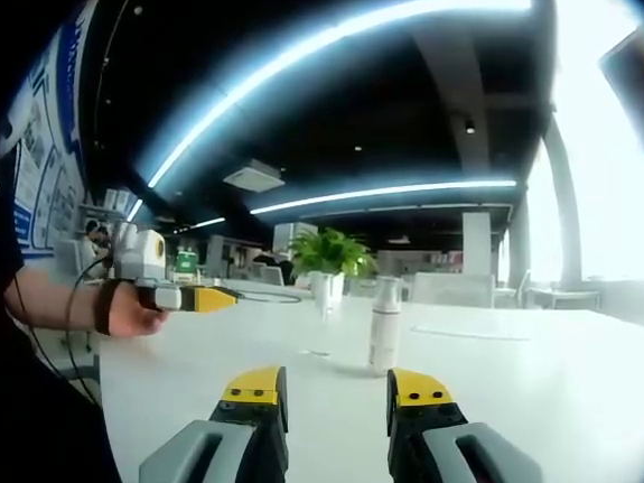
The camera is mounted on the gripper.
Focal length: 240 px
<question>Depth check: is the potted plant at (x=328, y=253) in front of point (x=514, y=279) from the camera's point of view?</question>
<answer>Yes</answer>
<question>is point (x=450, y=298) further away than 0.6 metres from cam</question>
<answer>Yes</answer>
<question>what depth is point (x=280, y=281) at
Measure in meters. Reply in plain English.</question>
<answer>The estimated depth of point (x=280, y=281) from the camera is 3.12 metres.</answer>
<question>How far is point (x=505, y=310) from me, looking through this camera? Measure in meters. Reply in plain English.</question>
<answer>The estimated depth of point (x=505, y=310) from the camera is 0.73 metres.</answer>
